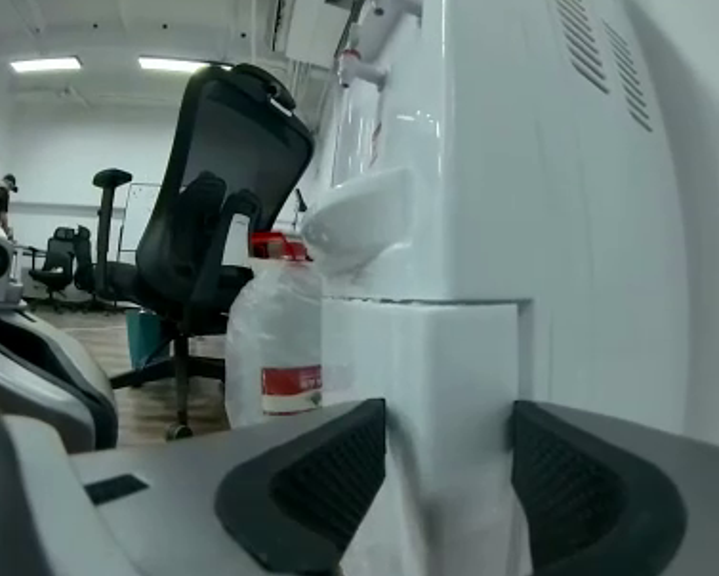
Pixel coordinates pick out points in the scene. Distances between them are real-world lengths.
The spot at pixel (235,168) and the spot at pixel (479,477) are 96.4 centimetres apart.
Between the spot at pixel (561,262) and the spot at pixel (235,168), the one that comes first in depth is the spot at pixel (561,262).
Comparing the spot at pixel (290,54) and the spot at pixel (279,296), the more distant object is the spot at pixel (290,54).
